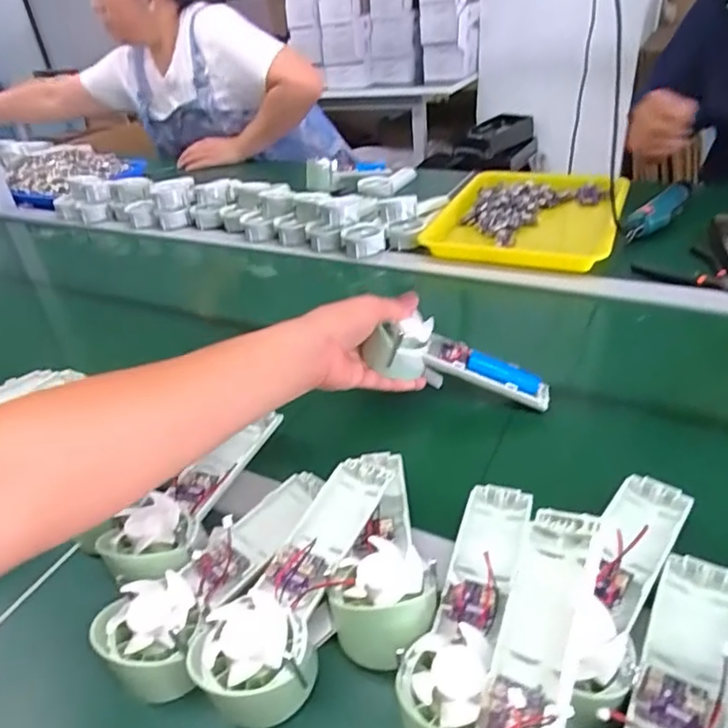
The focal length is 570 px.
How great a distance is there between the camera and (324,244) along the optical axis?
2.755 feet

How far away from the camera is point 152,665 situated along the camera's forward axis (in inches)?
12.23

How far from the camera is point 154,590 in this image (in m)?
0.346

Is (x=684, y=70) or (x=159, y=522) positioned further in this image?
(x=684, y=70)

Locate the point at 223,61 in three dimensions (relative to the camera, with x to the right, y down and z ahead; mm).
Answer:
(-274, -590, 1107)

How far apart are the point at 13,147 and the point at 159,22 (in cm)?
46.4

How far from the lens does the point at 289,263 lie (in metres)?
0.853

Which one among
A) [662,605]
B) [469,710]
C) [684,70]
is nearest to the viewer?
[469,710]

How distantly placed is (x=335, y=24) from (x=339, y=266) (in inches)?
51.28

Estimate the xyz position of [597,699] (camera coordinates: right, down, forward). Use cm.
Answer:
(11.1, 15.9, 26.9)

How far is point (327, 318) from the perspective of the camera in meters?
0.444

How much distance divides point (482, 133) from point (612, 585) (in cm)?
176.3

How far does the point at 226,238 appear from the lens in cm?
93.9

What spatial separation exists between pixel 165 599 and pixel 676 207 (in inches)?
32.27

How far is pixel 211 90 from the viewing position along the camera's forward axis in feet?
3.950

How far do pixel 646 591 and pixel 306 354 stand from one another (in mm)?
264

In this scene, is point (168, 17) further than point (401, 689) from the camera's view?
Yes

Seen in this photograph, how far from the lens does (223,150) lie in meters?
1.266

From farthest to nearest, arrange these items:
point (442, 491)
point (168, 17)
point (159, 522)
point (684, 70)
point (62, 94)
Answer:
point (62, 94) > point (168, 17) > point (684, 70) > point (442, 491) > point (159, 522)

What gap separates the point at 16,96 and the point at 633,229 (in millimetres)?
1544

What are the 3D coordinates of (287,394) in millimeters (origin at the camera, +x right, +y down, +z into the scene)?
(-57, 23, 423)

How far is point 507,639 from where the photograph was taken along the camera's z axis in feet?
0.894
